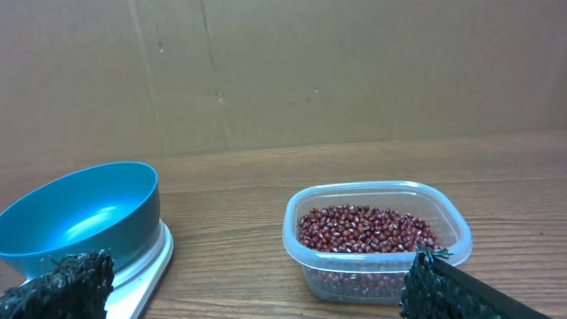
Seen from the wrist camera, the bright blue bowl located at (90, 212) is offset from the fingertips by 0.227 metres to the left.
In the gripper's forward direction, the gap from the tips to the bright blue bowl located at (90, 212) measures 0.257 metres.
